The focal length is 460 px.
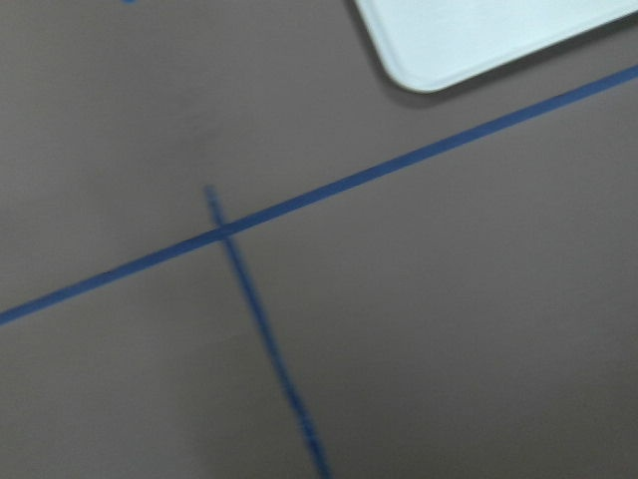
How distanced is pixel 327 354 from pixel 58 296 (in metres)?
0.236

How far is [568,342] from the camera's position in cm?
38.0

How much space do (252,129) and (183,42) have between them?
0.307 feet

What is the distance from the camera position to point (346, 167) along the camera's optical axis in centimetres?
38.6

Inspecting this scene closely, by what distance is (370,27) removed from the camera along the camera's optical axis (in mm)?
383

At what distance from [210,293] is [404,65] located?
249 mm

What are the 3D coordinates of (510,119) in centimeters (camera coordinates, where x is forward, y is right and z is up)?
(38.0, 15.7, 10.1)

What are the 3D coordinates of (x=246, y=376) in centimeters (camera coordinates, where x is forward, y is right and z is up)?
(39.2, -6.2, -11.4)

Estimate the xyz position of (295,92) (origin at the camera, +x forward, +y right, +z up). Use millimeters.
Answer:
(386, -20, 125)

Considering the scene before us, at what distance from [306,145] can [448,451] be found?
281 mm

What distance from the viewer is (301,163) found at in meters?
0.387

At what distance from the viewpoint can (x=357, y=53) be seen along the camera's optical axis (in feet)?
1.258

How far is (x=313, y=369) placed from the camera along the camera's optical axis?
390mm

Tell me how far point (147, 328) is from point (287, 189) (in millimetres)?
169

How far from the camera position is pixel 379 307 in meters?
0.386

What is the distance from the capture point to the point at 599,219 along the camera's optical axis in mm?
378

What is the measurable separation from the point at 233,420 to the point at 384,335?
14.7 cm

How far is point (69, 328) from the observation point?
1.307 ft
